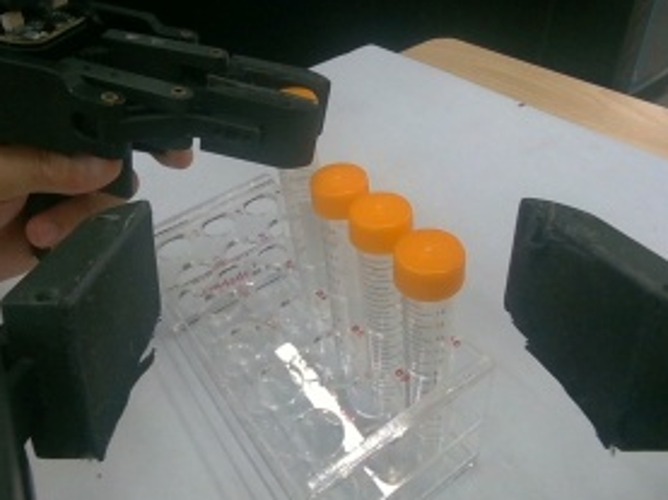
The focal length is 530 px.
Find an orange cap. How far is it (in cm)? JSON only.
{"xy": [430, 254], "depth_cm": 15.1}
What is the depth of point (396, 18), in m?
1.41
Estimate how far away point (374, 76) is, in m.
0.51
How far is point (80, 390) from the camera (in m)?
0.07
